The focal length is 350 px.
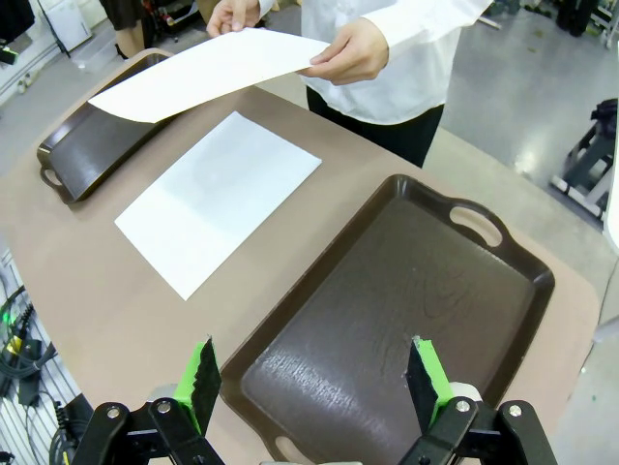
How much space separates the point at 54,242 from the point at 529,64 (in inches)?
96.41

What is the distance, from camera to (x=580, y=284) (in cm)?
36.5

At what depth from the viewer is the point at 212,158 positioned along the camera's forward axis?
20.53 inches

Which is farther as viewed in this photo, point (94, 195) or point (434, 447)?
point (94, 195)

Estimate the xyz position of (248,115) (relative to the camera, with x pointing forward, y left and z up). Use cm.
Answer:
(55.3, 9.2, 21.1)

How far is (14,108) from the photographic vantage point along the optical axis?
2298 mm

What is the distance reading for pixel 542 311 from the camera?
0.36 m

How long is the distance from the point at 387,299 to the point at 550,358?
0.736 feet

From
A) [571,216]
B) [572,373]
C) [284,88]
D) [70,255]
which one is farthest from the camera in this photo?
[284,88]

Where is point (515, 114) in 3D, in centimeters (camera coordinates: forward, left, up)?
(151.5, -109.2, 66.6)

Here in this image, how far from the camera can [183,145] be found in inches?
21.34

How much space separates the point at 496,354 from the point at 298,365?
0.24 m

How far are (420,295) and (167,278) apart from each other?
0.32 meters

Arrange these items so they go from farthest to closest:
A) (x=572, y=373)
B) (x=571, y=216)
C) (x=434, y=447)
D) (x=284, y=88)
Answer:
(x=284, y=88) > (x=571, y=216) > (x=572, y=373) > (x=434, y=447)

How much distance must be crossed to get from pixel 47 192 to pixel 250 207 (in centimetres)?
44.2

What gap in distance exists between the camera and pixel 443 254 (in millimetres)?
425

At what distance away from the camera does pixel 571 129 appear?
55.87 inches

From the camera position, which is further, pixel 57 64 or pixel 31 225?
pixel 57 64

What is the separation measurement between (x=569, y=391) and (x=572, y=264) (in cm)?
114.1

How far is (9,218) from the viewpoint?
0.55m

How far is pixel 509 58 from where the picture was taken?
1723 mm

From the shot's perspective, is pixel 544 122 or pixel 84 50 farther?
pixel 84 50

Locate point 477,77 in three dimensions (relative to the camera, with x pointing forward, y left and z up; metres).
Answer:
(1.680, -0.983, 0.943)
